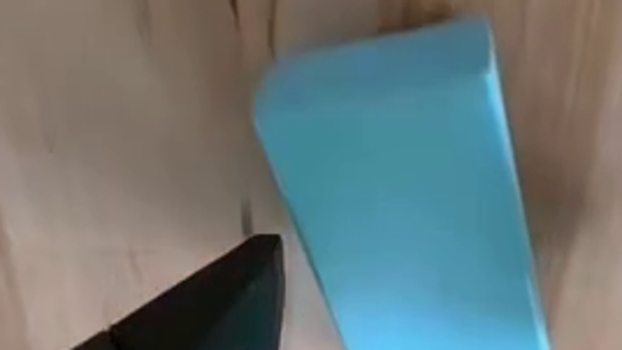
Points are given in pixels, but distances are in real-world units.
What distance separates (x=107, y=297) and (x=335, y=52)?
63 mm

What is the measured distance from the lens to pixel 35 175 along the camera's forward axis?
0.119 m

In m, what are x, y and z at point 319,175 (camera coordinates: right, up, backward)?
(0.001, 0.000, -0.090)

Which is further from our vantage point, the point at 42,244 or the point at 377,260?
the point at 42,244

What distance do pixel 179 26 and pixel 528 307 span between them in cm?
6.0

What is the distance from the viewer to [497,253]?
0.309ft

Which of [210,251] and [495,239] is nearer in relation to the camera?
[495,239]

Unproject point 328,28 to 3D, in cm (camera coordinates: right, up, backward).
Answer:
(0.3, 2.0, -10.0)

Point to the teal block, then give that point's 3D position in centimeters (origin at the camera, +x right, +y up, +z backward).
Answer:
(404, 230), at (1.2, -0.7, -9.3)

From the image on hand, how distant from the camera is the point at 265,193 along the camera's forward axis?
0.117 meters

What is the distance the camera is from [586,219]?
0.114 metres

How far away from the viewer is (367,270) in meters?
0.097

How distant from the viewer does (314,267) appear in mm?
98

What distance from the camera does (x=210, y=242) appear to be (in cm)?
12.3

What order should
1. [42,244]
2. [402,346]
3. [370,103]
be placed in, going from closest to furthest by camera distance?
[370,103] → [402,346] → [42,244]

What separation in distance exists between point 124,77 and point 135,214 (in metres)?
0.024

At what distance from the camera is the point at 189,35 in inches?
4.07
